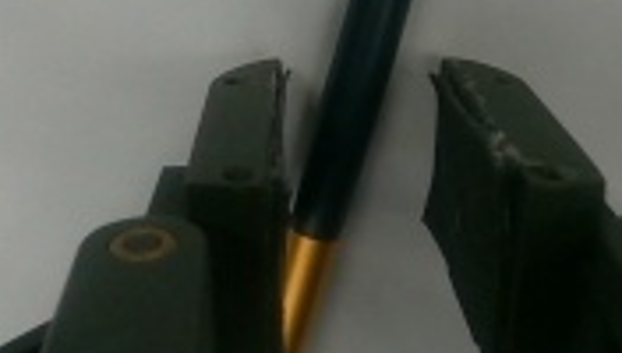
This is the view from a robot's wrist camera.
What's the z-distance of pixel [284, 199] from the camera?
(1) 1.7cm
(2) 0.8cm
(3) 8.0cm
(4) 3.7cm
3
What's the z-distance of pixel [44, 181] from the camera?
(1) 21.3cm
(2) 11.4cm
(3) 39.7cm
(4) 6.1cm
2
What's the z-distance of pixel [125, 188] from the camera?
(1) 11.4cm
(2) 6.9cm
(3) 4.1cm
1
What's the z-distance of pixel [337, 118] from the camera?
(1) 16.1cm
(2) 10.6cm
2
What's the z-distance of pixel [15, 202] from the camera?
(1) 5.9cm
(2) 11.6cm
2
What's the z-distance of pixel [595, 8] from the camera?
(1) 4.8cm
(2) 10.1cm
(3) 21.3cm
2
